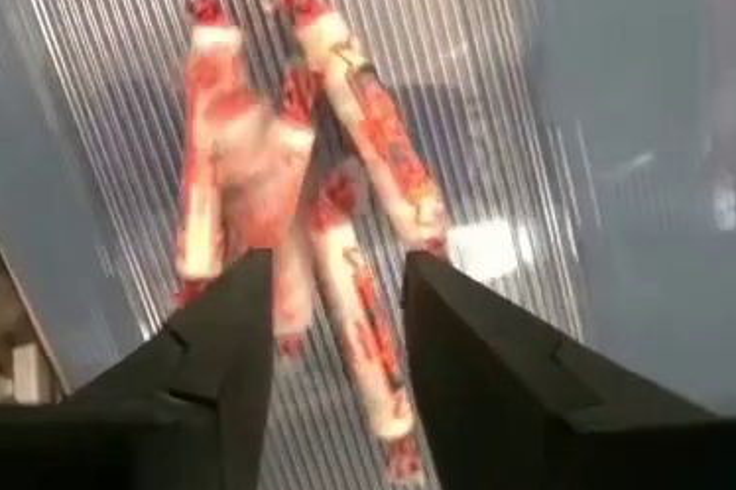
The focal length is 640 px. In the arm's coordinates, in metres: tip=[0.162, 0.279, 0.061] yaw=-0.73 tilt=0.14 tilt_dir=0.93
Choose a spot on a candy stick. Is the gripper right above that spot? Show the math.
Candy stick: at (365, 109)
Where the gripper would land: (327, 183)
Gap right in the image ≈ 0.008 m
Gap up in the image ≈ 0.021 m
Image right, in the arm's axes = (cos(yaw), sin(yaw)) = (cos(-0.73), sin(-0.73)) = (0.745, -0.667)
Image up, in the arm's axes = (-sin(yaw), cos(yaw)) = (0.667, 0.745)
Move = gap right · image right + gap up · image up = 0.008 · (0.745, -0.667) + 0.021 · (0.667, 0.745) = (0.020, 0.010) m
Goal = tip + move = (0.162, 0.279) + (0.020, 0.010) = (0.182, 0.289) m
Length of the move = √(0.020² + 0.010²) = 0.022 m
Lined up (within 0.02 m)? 0.022 ≥ 0.02, so no
